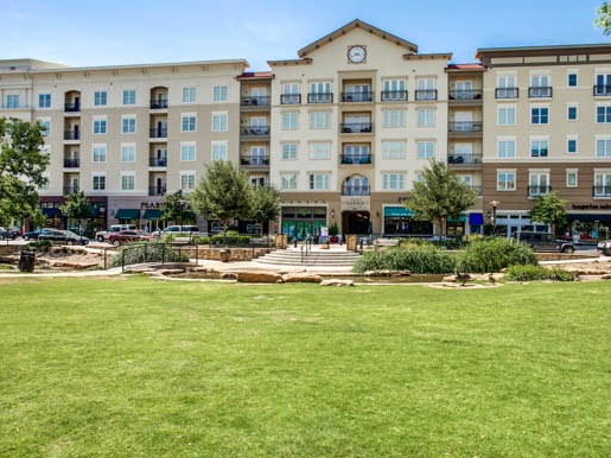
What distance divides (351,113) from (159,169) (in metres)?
22.1

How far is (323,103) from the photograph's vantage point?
50524 mm

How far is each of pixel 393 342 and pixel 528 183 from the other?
144 feet

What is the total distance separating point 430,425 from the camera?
4.74 m

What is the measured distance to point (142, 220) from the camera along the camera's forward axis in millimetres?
55016

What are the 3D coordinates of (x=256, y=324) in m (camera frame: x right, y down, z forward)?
(-0.93, 1.83, 9.49)

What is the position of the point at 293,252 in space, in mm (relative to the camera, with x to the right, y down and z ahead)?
(-721, 1440, 30657)

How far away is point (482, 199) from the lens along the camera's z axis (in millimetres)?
46960

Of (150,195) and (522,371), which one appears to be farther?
(150,195)

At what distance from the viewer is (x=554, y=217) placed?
4220cm

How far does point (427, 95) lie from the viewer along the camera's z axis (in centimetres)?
4848

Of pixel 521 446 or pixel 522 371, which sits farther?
pixel 522 371

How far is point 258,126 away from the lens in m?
53.4

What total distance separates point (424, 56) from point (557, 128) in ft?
48.4

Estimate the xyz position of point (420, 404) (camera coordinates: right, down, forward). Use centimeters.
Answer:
(125, 190, 526)

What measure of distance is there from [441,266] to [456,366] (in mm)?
16080

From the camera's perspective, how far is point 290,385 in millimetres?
5881

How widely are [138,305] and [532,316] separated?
8.81 metres

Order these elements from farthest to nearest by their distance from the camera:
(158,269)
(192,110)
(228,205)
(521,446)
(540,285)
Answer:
(192,110)
(228,205)
(158,269)
(540,285)
(521,446)

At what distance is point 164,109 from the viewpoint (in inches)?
2165

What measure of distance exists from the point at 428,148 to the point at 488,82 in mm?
8582

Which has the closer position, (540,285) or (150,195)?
(540,285)

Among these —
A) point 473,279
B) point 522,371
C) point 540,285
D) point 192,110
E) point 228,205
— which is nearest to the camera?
point 522,371
